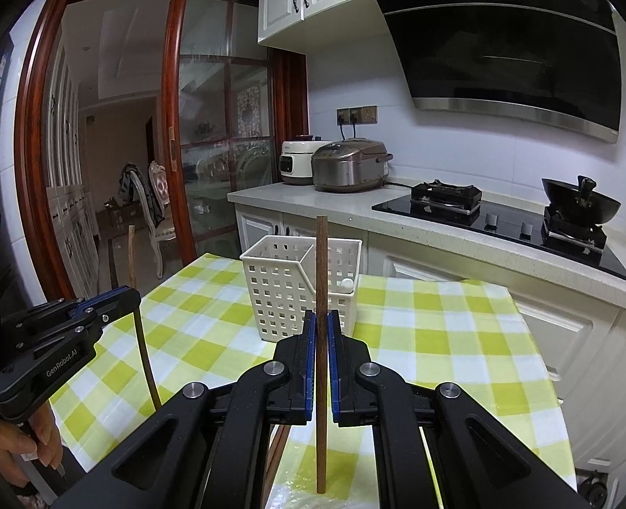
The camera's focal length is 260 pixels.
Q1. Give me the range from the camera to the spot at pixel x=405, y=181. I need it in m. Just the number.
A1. 1.14

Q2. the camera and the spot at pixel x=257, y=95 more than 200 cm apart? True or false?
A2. false

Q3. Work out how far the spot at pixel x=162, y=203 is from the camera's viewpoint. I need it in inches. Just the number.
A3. 107

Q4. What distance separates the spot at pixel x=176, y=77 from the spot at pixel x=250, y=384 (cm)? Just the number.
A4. 138

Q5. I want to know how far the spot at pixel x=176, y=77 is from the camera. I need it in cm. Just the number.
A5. 89

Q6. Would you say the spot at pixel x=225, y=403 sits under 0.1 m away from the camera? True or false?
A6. true

